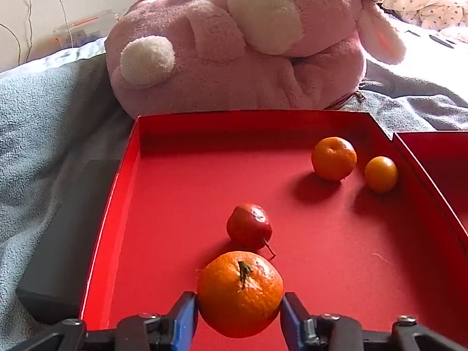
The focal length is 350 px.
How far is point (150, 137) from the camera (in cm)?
33.3
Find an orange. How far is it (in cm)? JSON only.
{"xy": [240, 295], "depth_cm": 13.6}
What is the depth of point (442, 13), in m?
1.420
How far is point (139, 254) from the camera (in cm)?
24.0
